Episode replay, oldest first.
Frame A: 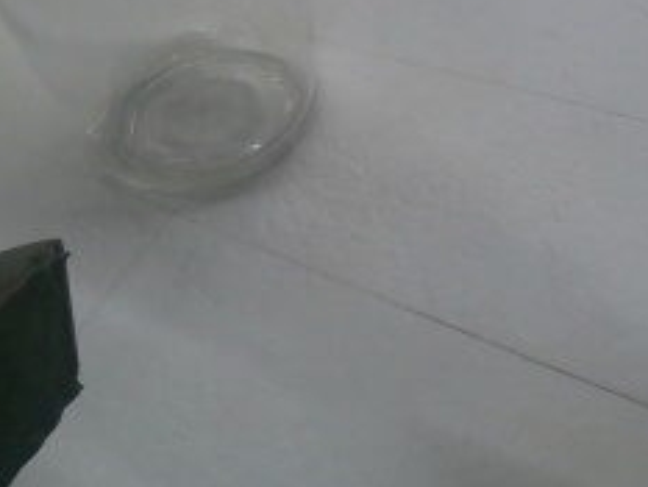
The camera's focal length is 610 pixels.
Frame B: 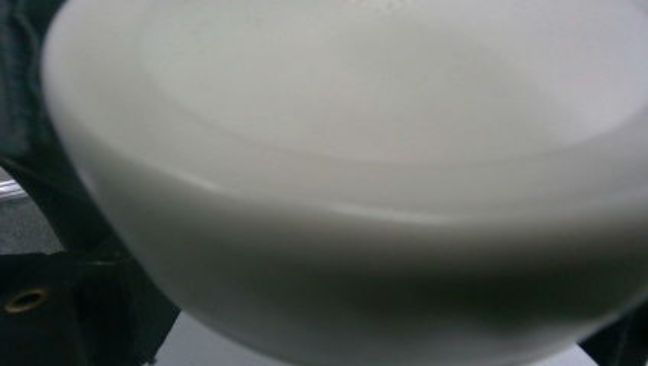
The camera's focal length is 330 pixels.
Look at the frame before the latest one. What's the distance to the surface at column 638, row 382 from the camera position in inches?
5.8
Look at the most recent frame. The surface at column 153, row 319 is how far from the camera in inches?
2.7
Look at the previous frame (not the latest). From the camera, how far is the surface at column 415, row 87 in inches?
8.4
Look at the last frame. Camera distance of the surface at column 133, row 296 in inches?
2.5
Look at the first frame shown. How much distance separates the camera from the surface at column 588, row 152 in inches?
7.4
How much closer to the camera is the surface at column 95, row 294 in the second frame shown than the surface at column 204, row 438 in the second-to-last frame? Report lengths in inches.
3.6
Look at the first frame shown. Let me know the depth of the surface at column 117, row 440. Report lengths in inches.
6.0
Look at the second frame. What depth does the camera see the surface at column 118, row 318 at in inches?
2.4
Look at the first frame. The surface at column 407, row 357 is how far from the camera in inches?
6.2
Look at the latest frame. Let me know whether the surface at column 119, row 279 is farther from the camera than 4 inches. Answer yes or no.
No.
